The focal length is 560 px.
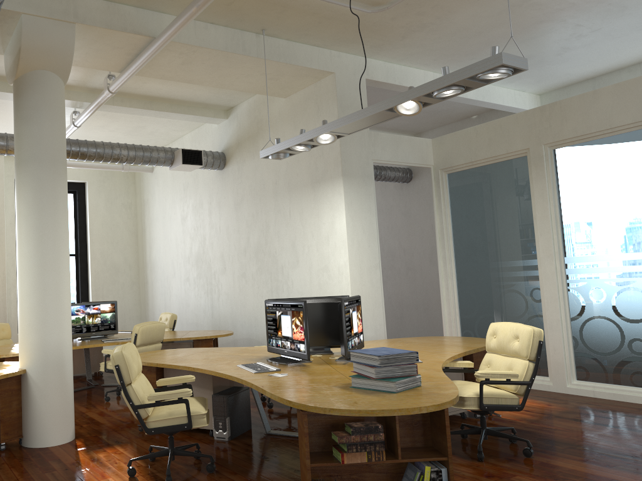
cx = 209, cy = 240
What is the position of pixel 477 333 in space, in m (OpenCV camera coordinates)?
(3.62, 1.26, 7.52)

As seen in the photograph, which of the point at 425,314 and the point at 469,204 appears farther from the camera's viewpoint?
the point at 425,314

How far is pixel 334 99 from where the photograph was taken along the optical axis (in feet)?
23.8

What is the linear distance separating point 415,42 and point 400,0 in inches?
52.5

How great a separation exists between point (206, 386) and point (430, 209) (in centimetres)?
793

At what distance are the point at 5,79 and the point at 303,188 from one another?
440 centimetres

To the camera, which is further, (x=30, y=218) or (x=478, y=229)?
(x=478, y=229)

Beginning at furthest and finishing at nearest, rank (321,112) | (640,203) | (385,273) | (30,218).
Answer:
(385,273) > (321,112) > (640,203) > (30,218)

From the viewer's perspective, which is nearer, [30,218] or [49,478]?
[49,478]

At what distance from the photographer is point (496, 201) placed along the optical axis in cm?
728

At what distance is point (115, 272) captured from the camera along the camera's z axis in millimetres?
12740

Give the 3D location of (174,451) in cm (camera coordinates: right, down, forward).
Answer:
(-28, 168, 443)

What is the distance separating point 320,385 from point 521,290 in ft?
14.8

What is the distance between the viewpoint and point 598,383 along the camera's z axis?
6.21m

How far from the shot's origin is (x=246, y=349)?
613 centimetres

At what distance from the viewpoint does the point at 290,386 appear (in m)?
3.83

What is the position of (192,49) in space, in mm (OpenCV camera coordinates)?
(-194, -2171, 6302)

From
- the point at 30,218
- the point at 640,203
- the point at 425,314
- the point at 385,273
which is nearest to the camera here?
the point at 30,218

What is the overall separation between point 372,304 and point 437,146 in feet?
8.54

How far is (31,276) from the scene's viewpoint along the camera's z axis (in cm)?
543

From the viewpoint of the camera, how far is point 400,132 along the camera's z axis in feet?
38.0

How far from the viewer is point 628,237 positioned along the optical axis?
597 centimetres

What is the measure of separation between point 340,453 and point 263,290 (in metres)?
5.40
